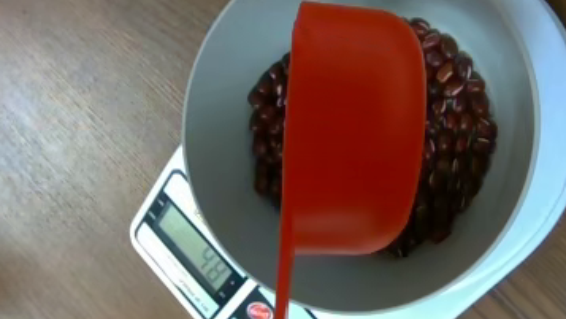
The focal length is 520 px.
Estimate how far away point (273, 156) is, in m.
0.208
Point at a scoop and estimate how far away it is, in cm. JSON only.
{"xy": [355, 70], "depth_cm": 8.9}
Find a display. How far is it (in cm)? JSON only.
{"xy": [197, 251], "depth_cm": 27.6}
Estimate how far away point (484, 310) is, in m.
0.237
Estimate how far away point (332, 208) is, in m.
0.091
